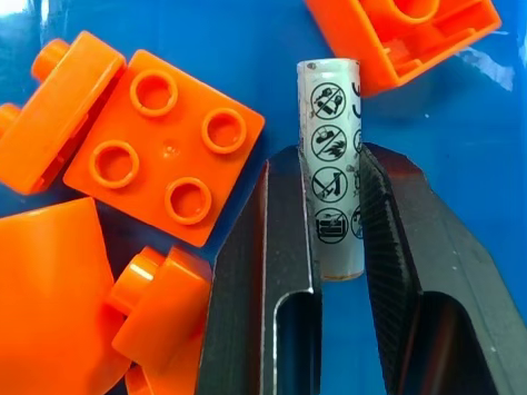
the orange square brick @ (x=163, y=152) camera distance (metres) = 0.096
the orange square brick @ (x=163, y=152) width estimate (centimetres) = 3.3
